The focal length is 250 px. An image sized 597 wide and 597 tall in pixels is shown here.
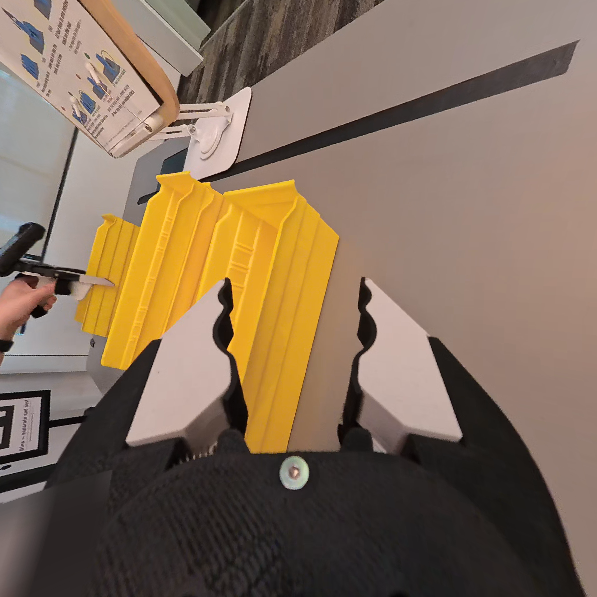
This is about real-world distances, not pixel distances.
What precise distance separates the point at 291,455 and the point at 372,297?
7.5 cm

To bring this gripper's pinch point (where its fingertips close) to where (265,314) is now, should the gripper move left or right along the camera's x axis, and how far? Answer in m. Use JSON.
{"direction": "left", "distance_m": 0.026}

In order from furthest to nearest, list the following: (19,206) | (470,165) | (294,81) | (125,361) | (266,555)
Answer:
(19,206) → (294,81) → (125,361) → (470,165) → (266,555)

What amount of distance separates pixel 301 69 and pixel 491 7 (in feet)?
0.835

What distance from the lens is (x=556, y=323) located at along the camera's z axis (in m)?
0.169

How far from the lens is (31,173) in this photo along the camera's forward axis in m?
2.230

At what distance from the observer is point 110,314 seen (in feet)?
2.013

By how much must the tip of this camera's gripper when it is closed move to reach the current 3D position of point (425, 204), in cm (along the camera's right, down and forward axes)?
(12.2, -7.6, 8.4)

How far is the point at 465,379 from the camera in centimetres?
7.4

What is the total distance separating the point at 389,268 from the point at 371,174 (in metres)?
0.114

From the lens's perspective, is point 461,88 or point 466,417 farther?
point 461,88

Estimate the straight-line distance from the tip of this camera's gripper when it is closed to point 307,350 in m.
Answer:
0.145

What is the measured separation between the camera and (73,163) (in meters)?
2.379

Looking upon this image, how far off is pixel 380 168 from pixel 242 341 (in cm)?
25.5

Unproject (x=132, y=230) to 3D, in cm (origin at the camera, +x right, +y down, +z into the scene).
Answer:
(-41.1, -16.7, 61.9)

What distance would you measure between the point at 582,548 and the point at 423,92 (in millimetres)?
376

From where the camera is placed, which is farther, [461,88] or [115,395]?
[461,88]

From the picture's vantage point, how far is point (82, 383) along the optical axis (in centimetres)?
243.6

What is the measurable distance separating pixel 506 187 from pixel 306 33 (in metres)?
2.141

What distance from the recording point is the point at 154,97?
332 millimetres

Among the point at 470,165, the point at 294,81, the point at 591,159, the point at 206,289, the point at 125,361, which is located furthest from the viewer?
the point at 294,81

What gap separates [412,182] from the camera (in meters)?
0.248

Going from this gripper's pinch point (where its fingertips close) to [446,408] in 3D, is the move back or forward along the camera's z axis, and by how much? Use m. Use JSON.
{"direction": "back", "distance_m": 0.087}

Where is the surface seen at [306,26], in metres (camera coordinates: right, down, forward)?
(0.051, -1.760, 1.619)

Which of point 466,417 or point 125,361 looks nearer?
point 466,417

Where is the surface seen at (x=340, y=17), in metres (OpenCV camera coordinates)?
(0.241, -1.596, 1.423)

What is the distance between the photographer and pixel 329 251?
0.278 metres
